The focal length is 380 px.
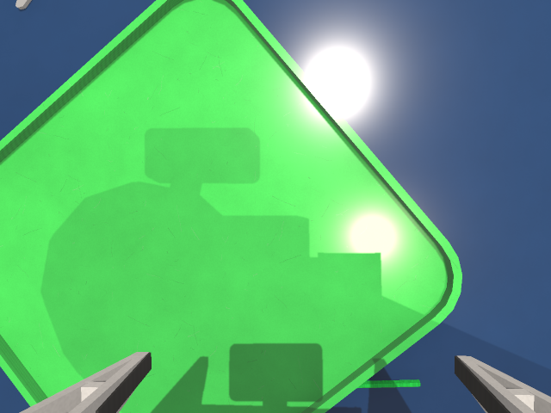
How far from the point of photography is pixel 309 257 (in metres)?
0.245

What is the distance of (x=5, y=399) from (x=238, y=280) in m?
0.187

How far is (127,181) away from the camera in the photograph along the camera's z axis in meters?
0.255

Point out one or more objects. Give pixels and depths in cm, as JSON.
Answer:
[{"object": "tray", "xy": [207, 228], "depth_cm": 25.1}]

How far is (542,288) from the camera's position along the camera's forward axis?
23.5 centimetres

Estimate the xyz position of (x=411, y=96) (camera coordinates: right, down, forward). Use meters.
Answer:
(0.086, -0.070, 0.242)

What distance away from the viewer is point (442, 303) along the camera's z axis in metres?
0.234

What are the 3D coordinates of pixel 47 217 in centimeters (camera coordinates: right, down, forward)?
(-15.5, 0.7, 26.0)

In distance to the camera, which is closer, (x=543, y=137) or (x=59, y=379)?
(x=543, y=137)

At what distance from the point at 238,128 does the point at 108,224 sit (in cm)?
10.8

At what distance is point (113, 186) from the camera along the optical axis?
0.256m

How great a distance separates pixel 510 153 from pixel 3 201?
33.6cm

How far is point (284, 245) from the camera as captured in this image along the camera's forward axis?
24.6 cm

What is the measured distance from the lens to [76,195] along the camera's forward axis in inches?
10.18

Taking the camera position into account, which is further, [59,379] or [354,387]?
[59,379]

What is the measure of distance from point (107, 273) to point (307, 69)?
19.0 centimetres

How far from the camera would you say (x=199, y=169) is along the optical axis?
0.251 m

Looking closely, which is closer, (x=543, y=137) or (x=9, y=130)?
(x=543, y=137)
